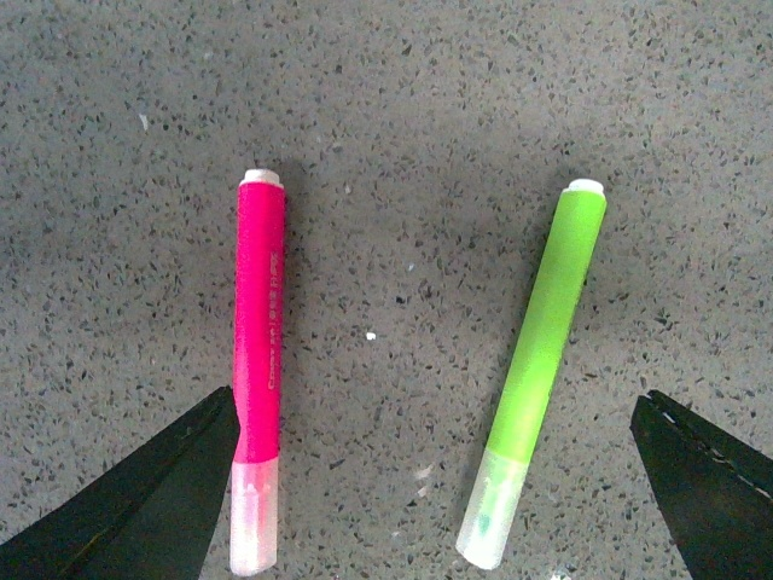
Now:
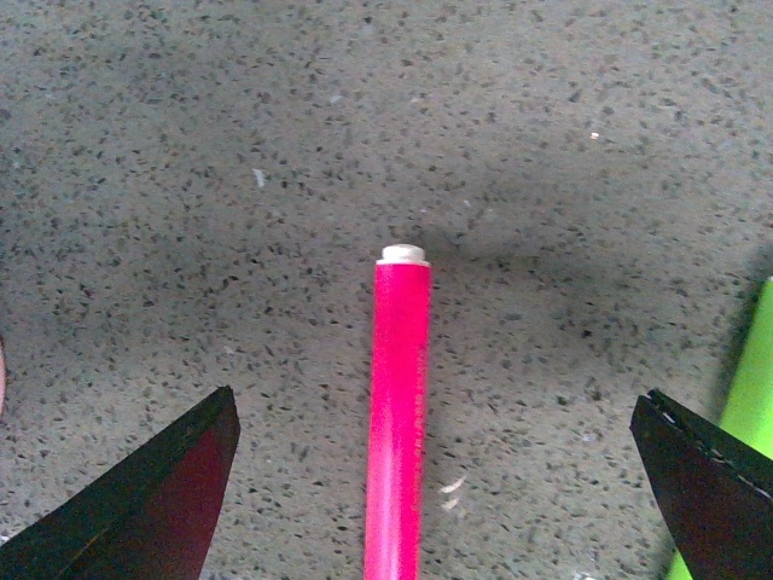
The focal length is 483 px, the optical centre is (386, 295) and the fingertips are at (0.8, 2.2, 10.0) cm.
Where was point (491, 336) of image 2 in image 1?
[340, 247]
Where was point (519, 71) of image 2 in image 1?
[361, 31]
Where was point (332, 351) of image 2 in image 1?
[207, 264]
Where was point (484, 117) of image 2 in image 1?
[332, 69]
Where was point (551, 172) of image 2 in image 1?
[387, 112]
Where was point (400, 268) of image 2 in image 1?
[255, 188]
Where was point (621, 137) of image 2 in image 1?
[444, 83]
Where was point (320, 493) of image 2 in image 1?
[198, 386]
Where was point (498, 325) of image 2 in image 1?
[345, 238]
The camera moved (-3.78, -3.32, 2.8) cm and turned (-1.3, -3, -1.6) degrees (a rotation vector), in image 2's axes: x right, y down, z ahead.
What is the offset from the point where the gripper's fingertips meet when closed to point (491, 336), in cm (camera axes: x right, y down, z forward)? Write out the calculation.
Match in image 1: (340, 247)
Lens distortion: small
Corrected for the turn = (340, 247) rotated by (1.3, 3, 1.6) degrees = (367, 235)
Shift in x = 367 - 491 = -124 px
Pixels from centre = 367 - 386 = -19 px
Depth = (focal length * move right - pixels from centre * move ahead) / shift = (483 * (-3.78) - (-19) * 2.8) / (-124) = (-1825.74 - (-53.2)) / (-124) = -1772.54 / (-124) = 14.3 cm
Right of the camera = (x - centre x) * depth / focal length = (491 - 386) * 14.3 / 483 = 3.1 cm
Down from the camera = (y - centre y) * depth / focal length = (336 - 295) * 14.3 / 483 = 1.2 cm
From the fingertips = (right, down, depth) - fingertips = (3.1, 1.2, 14.3) - (0.8, 2.2, 10.0) = (2.3, -1.0, 4.3) cm
Would closing now pinch that exact spot? no
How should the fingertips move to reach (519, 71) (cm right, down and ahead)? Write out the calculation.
Match in image 1: (361, 31)
Lens distortion: small
Corrected for the turn = (361, 31) rotated by (1.3, 3, 1.6) degrees = (394, 17)
Shift in x = 394 - 519 = -125 px
Pixels from centre = 394 - 386 = 8 px
Depth = (focal length * move right - pixels from centre * move ahead) / shift = (483 * (-3.78) - 8 * 2.8) / (-125) = (-1825.74 - 22.4) / (-125) = -1848.14 / (-125) = 14.8 cm
Right of the camera = (x - centre x) * depth / focal length = (519 - 386) * 14.8 / 483 = 4.1 cm
Down from the camera = (y - centre y) * depth / focal length = (71 - 295) * 14.8 / 483 = -6.9 cm
From the fingertips = (right, down, depth) - fingertips = (4.1, -6.9, 14.8) - (0.8, 2.2, 10.0) = (3.3, -9.1, 4.8) cm
Would closing now pinch that exact spot? no
